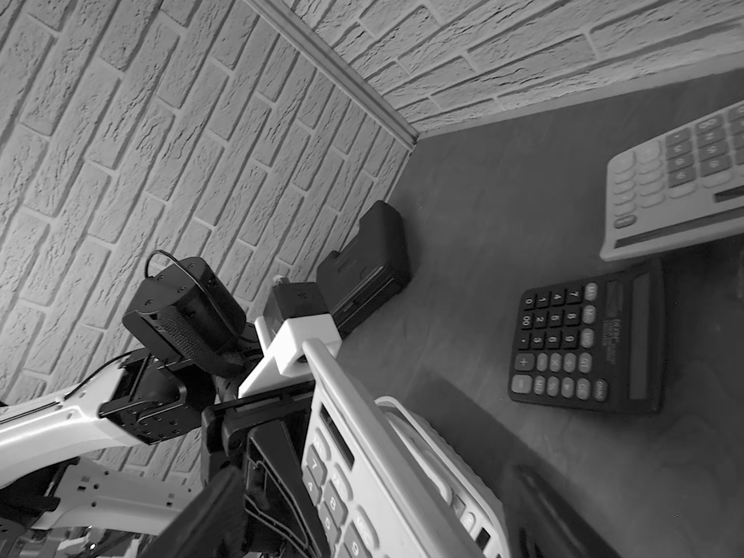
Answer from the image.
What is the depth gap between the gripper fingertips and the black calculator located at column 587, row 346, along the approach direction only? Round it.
approximately 19cm

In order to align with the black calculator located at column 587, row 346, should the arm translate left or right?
right

